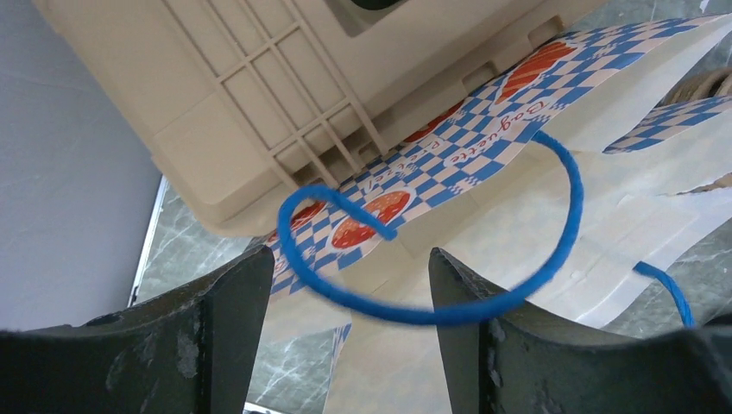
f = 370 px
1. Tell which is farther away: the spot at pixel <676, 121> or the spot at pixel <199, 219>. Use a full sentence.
Of the spot at pixel <676, 121> and the spot at pixel <199, 219>, the one with the larger depth is the spot at pixel <199, 219>.
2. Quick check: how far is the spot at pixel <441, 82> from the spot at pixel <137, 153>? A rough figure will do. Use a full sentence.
In the real scene, the spot at pixel <441, 82> and the spot at pixel <137, 153> are separated by 0.35 m, point to point.
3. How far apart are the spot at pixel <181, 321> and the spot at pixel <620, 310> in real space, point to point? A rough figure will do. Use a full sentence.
The spot at pixel <181, 321> and the spot at pixel <620, 310> are 0.19 m apart.
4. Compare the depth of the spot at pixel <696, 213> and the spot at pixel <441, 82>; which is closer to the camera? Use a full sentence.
Comparing how far the spot at pixel <696, 213> and the spot at pixel <441, 82> are from the camera, the nearer is the spot at pixel <696, 213>.
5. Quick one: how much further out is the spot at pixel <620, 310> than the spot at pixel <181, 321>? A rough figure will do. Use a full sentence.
From the camera, the spot at pixel <620, 310> is more distant than the spot at pixel <181, 321> by 0.10 m.
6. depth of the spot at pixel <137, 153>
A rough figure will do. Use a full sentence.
The photo places the spot at pixel <137, 153> at a depth of 0.41 m.
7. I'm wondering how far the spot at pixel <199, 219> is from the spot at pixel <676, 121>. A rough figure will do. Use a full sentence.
A straight line from the spot at pixel <676, 121> to the spot at pixel <199, 219> would be 0.26 m long.
